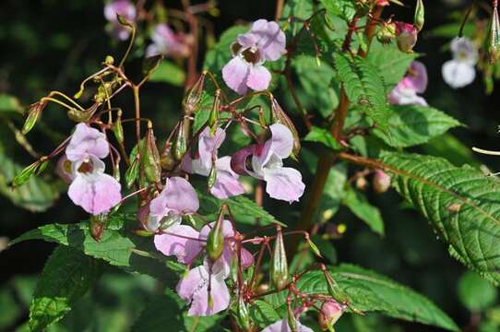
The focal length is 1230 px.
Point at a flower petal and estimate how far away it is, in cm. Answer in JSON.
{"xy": [95, 192], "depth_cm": 46.2}
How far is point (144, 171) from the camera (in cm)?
46.3
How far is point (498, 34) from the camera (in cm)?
51.1
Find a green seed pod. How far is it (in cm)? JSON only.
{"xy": [279, 262], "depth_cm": 44.4}
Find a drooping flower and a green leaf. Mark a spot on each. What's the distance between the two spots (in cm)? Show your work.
Drooping flower: pixel (90, 171), depth ~ 47.2 cm
Green leaf: pixel (109, 245), depth ~ 47.7 cm
Difference in the image plane ~ 2.9 cm
Depth difference = 47.7 - 47.2 = 0.5 cm
Straight-line distance = sqrt(difference in the image plane**2 + depth difference**2) = sqrt(2.9**2 + 0.5**2) = 2.9 cm
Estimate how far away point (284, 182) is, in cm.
48.2
